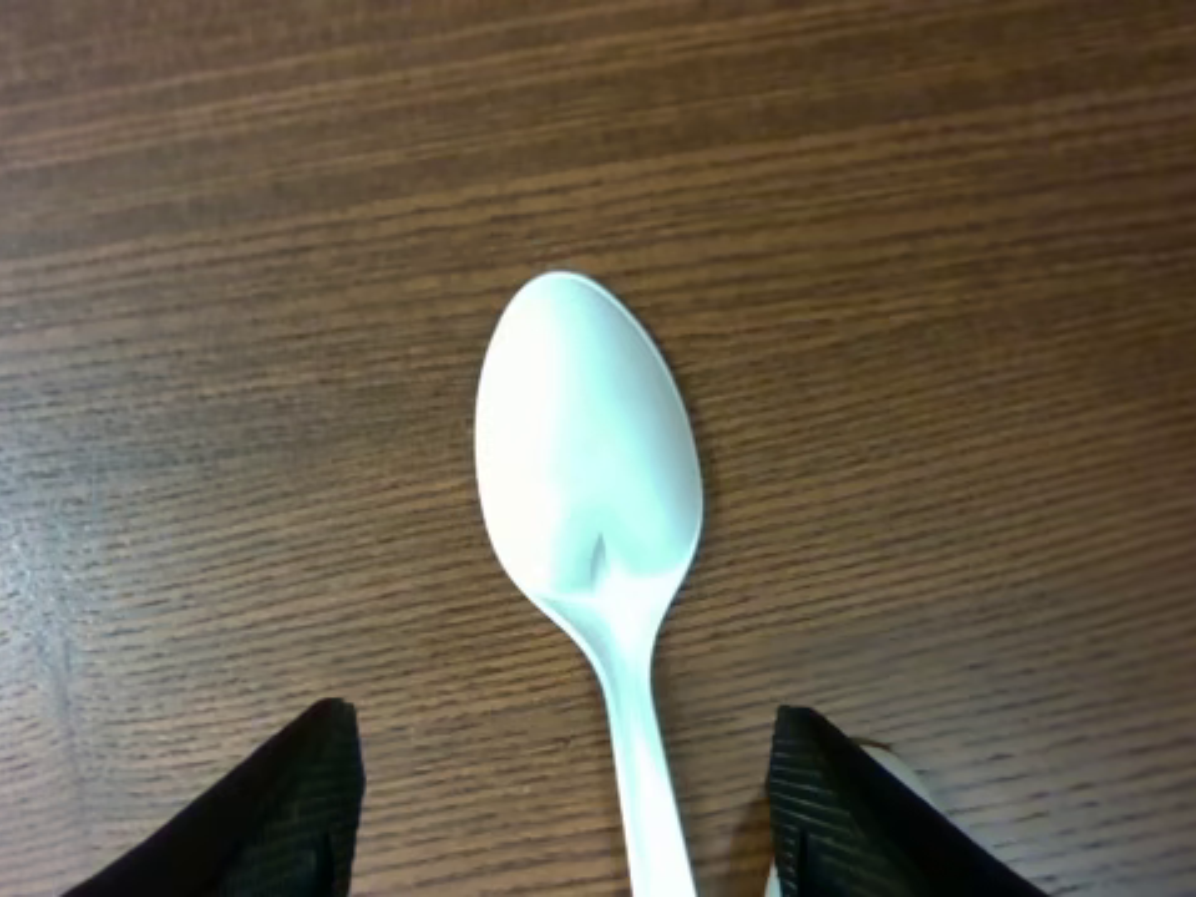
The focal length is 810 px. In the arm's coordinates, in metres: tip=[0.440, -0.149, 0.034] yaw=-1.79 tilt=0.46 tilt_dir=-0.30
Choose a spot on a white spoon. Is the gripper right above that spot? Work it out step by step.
White spoon: at (589, 484)
Spot straight below the gripper: (552, 656)
Offset right in the image ≈ 0.006 m
Offset up in the image ≈ 0.029 m
Image right, in the arm's axes = (cos(yaw), sin(yaw)) = (cos(-1.79), sin(-1.79)) = (-0.217, -0.976)
Image up, in the arm's axes = (-sin(yaw), cos(yaw)) = (0.976, -0.217)
Move = offset right * image right + offset up * image up = 0.006 * (-0.217, -0.976) + 0.029 * (0.976, -0.217) = (0.027, -0.012) m
Goal = tip + move = (0.440, -0.149) + (0.027, -0.012) = (0.467, -0.161) m
Distance to move = sqrt(0.027^2 + (-0.012)^2) = 0.030 m
Lined up (within 0.02 m)? 0.030 >= 0.02, so no
